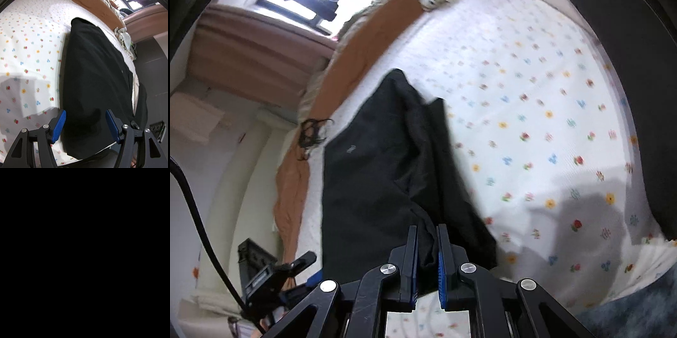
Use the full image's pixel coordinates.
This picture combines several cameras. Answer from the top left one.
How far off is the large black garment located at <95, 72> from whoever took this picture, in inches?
5.7 in
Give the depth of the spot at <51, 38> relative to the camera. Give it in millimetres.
155 mm
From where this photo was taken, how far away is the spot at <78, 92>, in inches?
4.7 in
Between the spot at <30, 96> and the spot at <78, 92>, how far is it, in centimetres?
7.6 cm
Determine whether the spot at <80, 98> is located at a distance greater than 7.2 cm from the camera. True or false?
True
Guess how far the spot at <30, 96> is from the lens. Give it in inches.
4.0 in
